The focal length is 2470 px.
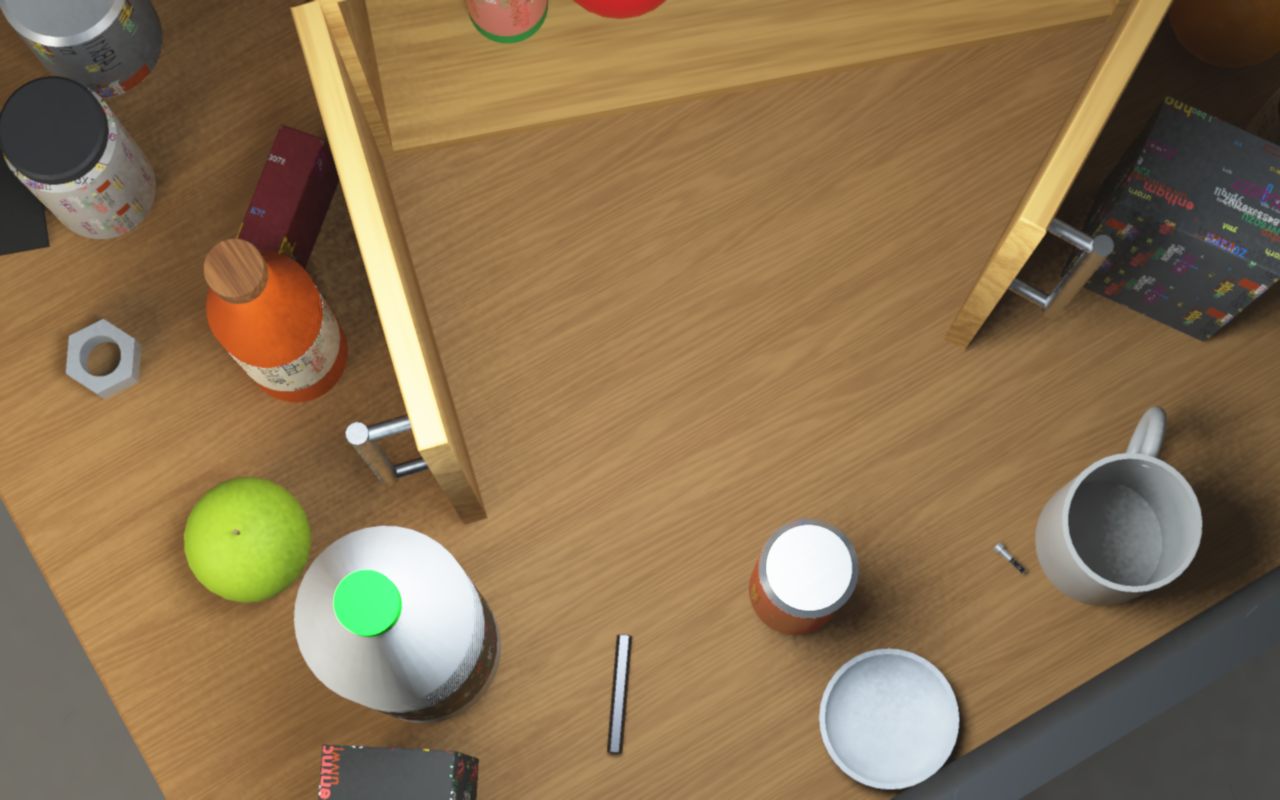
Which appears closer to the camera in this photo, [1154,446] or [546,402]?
[1154,446]

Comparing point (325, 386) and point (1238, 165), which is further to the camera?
point (325, 386)

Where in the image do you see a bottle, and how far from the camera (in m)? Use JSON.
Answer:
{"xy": [397, 625], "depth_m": 1.147}

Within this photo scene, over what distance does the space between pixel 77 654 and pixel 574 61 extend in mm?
1031

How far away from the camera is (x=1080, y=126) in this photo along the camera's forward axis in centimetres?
117.2

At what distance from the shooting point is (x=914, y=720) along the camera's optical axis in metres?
1.42

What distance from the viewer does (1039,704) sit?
4.690 feet

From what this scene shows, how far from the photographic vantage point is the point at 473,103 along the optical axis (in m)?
1.47

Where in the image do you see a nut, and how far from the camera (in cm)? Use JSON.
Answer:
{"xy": [84, 347], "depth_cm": 145.0}

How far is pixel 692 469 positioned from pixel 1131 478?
0.833 ft

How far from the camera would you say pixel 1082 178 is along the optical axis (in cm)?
148.1

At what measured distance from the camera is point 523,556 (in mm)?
1444

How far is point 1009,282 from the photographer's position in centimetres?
127.6

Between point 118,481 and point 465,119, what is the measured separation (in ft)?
0.97

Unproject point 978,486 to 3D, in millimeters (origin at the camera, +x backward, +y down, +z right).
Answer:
(-1451, 51, 199)

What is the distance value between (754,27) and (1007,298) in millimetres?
222

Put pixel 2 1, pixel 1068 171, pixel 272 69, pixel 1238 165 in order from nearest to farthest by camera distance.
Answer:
1. pixel 1068 171
2. pixel 1238 165
3. pixel 2 1
4. pixel 272 69

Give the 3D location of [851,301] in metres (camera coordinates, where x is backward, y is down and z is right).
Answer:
(-1.469, -0.059, 0.126)

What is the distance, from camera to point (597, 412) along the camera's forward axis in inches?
57.41
